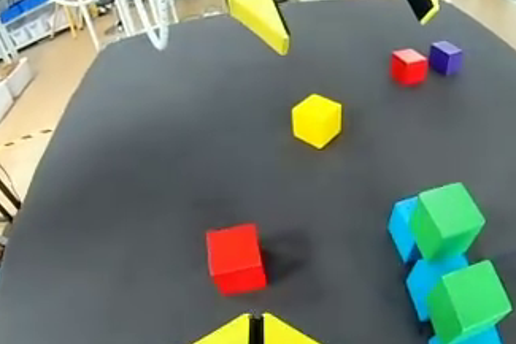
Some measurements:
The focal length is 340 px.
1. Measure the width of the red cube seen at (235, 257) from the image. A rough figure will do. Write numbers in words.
three centimetres
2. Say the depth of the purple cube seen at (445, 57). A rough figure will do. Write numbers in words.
thirty-three centimetres
